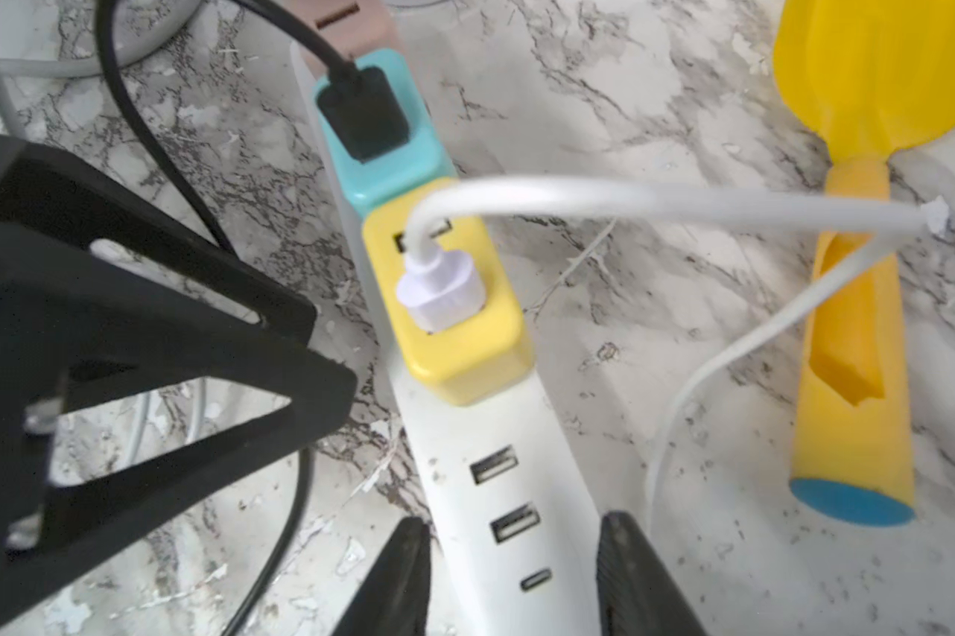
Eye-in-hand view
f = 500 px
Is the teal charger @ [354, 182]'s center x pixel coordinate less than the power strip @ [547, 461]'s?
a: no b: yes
b
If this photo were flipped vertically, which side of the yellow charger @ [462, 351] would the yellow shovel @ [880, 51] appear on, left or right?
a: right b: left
a
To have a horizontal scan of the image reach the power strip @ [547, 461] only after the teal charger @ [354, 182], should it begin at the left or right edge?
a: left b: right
a
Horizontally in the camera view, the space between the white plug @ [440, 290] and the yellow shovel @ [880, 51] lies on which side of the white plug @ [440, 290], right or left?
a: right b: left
a
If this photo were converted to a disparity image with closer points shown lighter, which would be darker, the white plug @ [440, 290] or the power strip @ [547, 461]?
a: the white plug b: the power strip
b
